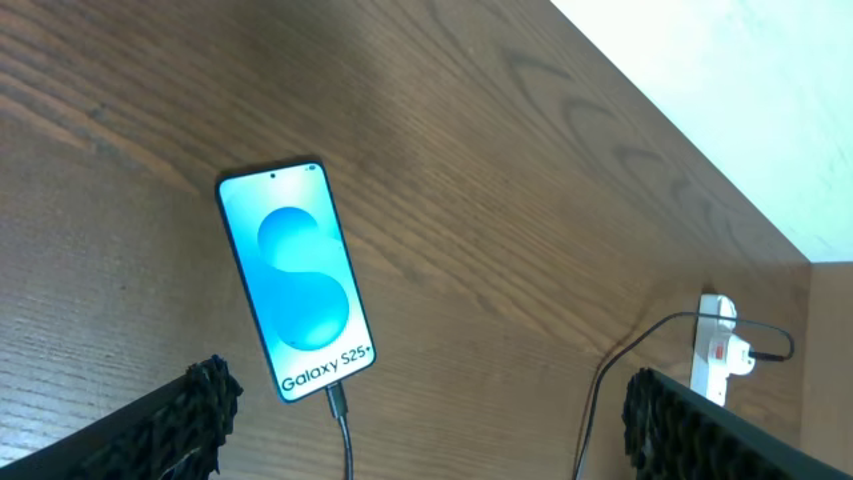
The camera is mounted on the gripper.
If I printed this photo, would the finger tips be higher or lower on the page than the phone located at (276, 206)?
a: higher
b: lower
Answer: b
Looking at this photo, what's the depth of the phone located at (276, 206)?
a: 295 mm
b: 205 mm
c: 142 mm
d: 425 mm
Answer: a
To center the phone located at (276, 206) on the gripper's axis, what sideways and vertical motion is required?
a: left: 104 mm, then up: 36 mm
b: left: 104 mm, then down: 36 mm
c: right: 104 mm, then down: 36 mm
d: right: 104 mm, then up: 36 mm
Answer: b
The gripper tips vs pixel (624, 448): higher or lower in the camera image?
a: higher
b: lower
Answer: a
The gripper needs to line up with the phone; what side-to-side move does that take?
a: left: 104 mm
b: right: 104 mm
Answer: a
